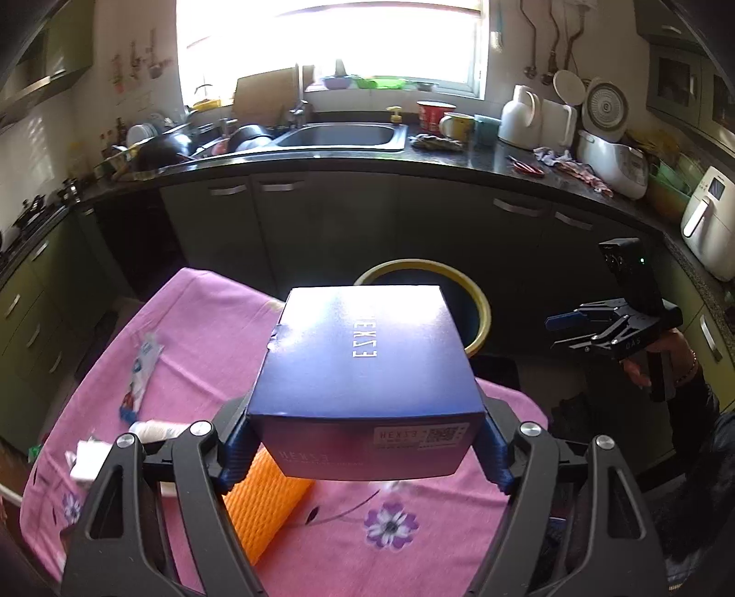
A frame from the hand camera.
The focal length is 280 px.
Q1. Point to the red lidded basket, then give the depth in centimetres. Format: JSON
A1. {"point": null, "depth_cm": null}

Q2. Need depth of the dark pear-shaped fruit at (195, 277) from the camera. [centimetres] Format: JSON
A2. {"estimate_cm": null}

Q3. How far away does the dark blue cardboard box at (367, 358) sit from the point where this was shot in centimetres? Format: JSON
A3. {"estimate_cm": 9.7}

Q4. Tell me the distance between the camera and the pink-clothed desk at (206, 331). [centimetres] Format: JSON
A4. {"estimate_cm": 34.1}

